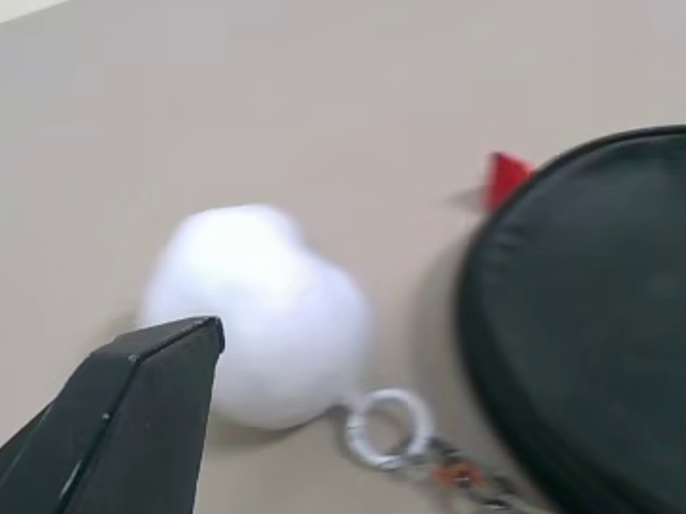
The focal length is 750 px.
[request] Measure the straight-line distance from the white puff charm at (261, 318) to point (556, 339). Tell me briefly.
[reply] Looks like 7.9 cm.
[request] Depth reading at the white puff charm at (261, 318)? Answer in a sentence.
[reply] It's roughly 17.4 cm from the lens.
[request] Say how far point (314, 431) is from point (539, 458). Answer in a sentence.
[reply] That's roughly 5.9 cm.
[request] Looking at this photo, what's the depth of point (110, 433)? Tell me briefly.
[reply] Around 6.9 cm.
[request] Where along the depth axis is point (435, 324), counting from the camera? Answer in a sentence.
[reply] Point (435, 324) sits about 22.4 cm away.
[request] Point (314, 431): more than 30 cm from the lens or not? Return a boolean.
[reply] False
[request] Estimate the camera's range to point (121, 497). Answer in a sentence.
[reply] It's about 7.0 cm away.
